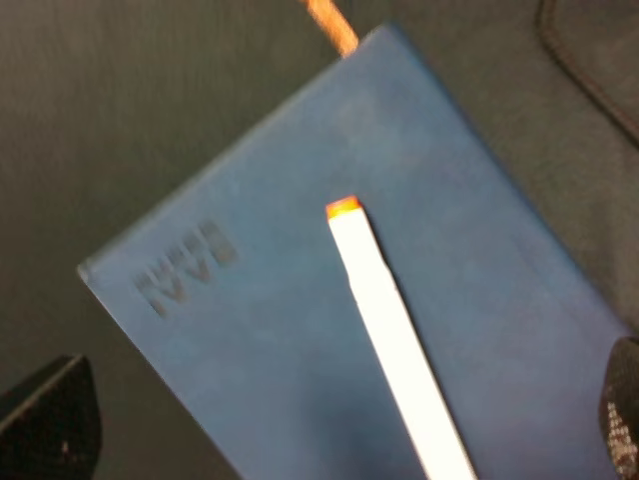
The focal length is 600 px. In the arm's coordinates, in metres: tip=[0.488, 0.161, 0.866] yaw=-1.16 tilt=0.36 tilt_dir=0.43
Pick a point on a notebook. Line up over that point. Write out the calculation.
Notebook: at (225, 284)
Spot straight below the gripper: (335, 308)
Gap right in the image: about -0.043 m
Gap up in the image: about 0.009 m
Image right, in the arm's axes = (cos(yaw), sin(yaw)) = (cos(-1.16), sin(-1.16)) = (0.399, -0.917)
Image up, in the arm's axes = (-sin(yaw), cos(yaw)) = (0.917, 0.399)
Move = gap right * image right + gap up * image up = -0.043 * (0.399, -0.917) + 0.009 * (0.917, 0.399) = (-0.009, 0.043) m
New position = tip + move = (0.488, 0.161) + (-0.009, 0.043) = (0.479, 0.204) m
Distance to move = sqrt((-0.009)^2 + 0.043^2) = 0.044 m
Lined up already (within 0.02 m)? 0.044 >= 0.02, so no
